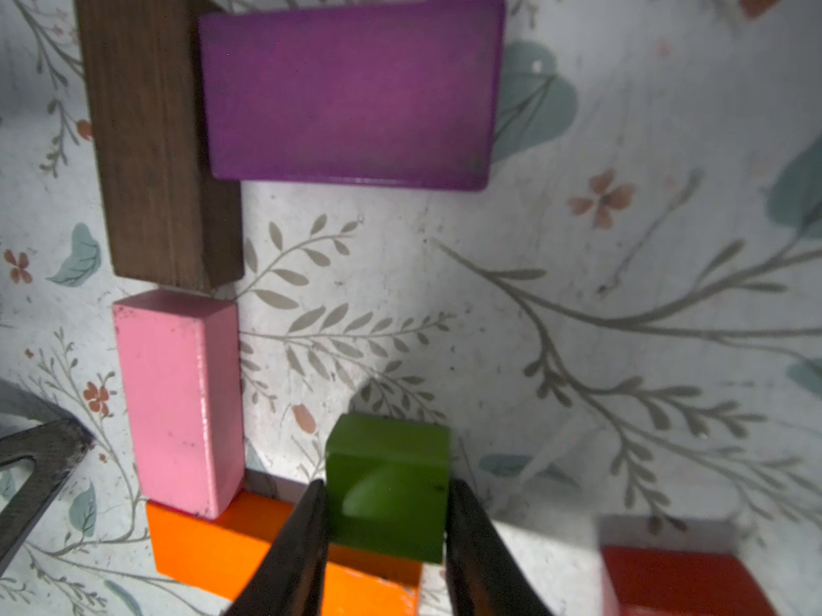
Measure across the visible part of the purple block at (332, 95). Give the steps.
Physical size ≈ 5.8 cm
Edge pixels: (204, 95), (496, 95)
Size in the image = 496 - 204 = 292 px
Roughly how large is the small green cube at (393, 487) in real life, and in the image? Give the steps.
Physical size ≈ 2.9 cm
Edge pixels: (327, 481), (447, 493)
Size in the image = √((447 - 327)² + (493 - 481)²) = 121 px
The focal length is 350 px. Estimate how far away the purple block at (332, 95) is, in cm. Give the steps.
Depth = focal length · physical size / size in the image = 350 · 5.8 / 292 = 7.0 cm
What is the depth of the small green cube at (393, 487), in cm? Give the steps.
Depth = focal length · physical size / size in the image = 350 · 2.9 / 121 = 8.4 cm
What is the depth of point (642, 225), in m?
0.070
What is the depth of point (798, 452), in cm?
7.3
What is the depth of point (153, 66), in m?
0.073
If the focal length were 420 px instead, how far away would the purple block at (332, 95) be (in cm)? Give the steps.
Depth = focal length · physical size / size in the image = 420 · 5.8 / 292 = 8.3 cm
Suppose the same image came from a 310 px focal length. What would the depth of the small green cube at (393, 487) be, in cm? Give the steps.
Depth = focal length · physical size / size in the image = 310 · 2.9 / 121 = 7.4 cm
